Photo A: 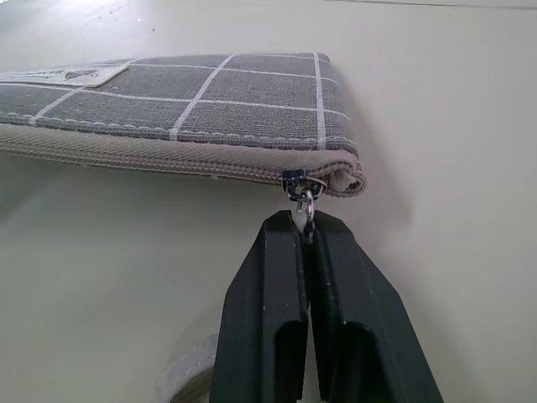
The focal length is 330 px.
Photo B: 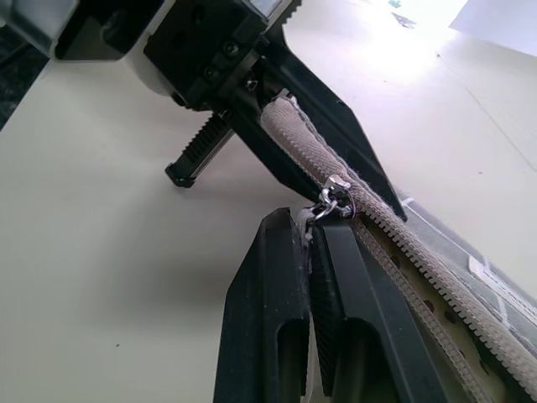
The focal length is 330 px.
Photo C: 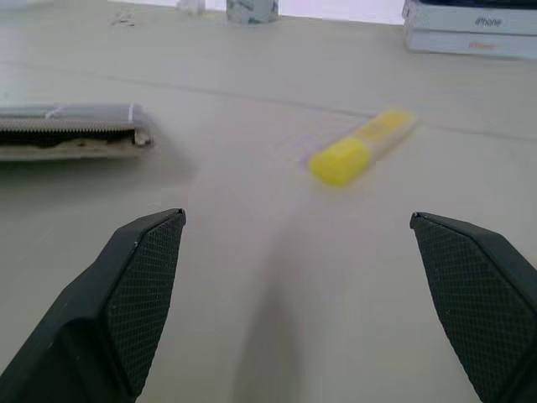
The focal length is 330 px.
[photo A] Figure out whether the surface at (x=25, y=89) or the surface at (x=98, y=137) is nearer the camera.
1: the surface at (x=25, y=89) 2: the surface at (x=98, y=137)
2
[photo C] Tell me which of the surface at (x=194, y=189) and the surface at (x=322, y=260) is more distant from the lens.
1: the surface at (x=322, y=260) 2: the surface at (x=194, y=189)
2
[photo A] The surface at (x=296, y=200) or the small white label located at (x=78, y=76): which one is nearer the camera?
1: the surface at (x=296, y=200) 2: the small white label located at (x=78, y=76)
1
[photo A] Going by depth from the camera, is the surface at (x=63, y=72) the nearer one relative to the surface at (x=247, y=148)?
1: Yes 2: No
2
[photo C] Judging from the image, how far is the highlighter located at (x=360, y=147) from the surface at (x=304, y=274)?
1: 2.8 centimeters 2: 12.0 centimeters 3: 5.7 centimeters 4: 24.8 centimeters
2
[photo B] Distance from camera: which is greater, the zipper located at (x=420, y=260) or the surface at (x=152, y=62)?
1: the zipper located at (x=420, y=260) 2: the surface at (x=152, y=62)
2
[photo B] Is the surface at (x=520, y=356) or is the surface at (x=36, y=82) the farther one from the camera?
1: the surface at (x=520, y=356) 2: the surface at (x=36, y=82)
2
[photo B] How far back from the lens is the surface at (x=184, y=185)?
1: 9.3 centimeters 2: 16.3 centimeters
2
